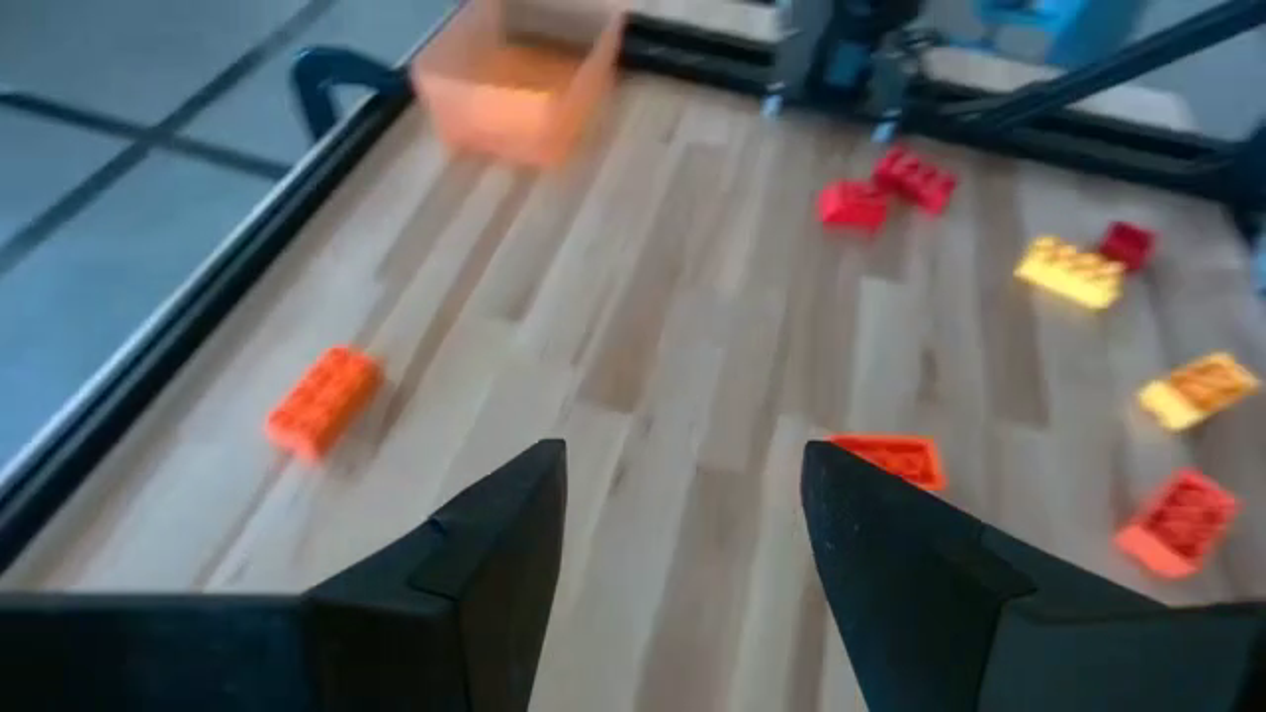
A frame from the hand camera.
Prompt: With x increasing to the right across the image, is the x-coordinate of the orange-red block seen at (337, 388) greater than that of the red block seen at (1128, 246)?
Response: no

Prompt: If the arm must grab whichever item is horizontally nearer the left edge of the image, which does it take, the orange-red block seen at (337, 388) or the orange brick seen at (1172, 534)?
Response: the orange-red block

